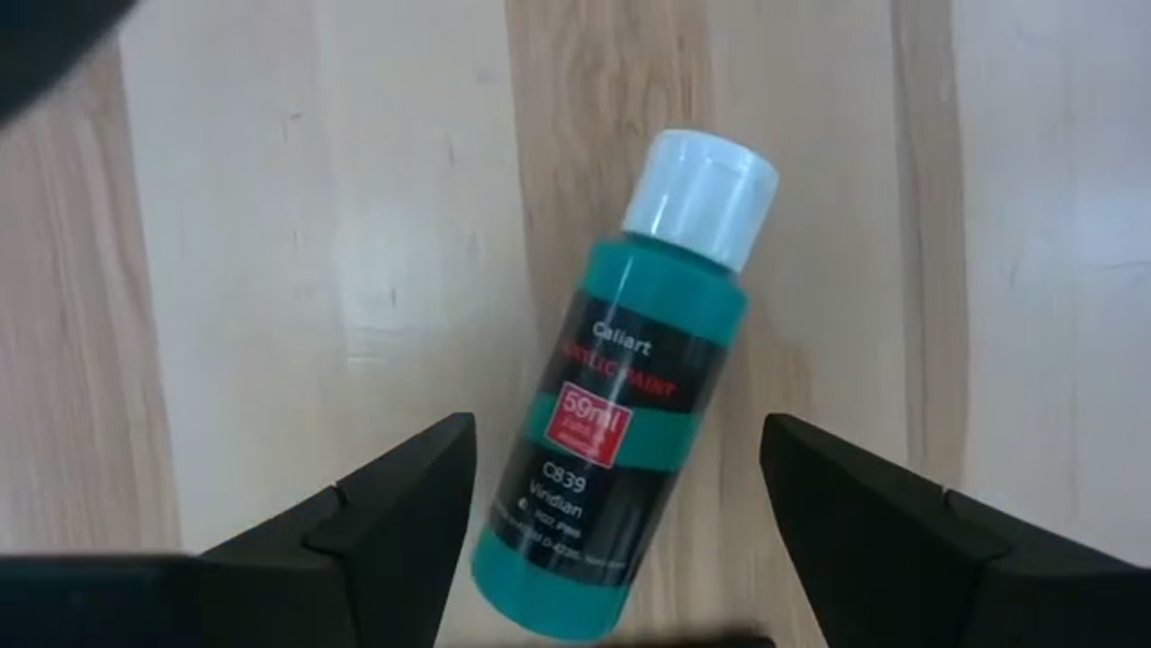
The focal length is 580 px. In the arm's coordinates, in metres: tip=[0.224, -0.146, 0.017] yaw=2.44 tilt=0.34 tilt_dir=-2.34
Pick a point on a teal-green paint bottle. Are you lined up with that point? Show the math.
Teal-green paint bottle: pixel (612, 432)
Where the gripper would land: (633, 431)
Error right in the image: about -0.005 m
Error up in the image: about 0.001 m
Image right, in the arm's axes = (cos(yaw), sin(yaw)) = (cos(2.44), sin(2.44)) = (-0.764, 0.645)
Image up, in the arm's axes = (-sin(yaw), cos(yaw)) = (-0.645, -0.764)
Move = error right * image right + error up * image up = -0.005 * (-0.764, 0.645) + 0.001 * (-0.645, -0.764) = (0.003, -0.004) m
New position = tip + move = (0.224, -0.146) + (0.003, -0.004) = (0.227, -0.150) m
Distance to move = sqrt(0.003^2 + (-0.004)^2) = 0.005 m
Lined up (within 0.02 m)? 0.005 < 0.02, so yes
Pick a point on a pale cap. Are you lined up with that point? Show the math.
Pale cap: pixel (707, 189)
Where the gripper would land: (633, 431)
Error right in the image: about 0.014 m
Error up in the image: about 0.044 m
Image right, in the arm's axes = (cos(yaw), sin(yaw)) = (cos(2.44), sin(2.44)) = (-0.764, 0.645)
Image up, in the arm's axes = (-sin(yaw), cos(yaw)) = (-0.645, -0.764)
Move = error right * image right + error up * image up = 0.014 * (-0.764, 0.645) + 0.044 * (-0.645, -0.764) = (-0.039, -0.025) m
New position = tip + move = (0.224, -0.146) + (-0.039, -0.025) = (0.185, -0.171) m
Distance to move = sqrt((-0.039)^2 + (-0.025)^2) = 0.046 m
Lined up (within 0.02 m)? 0.046 >= 0.02, so no
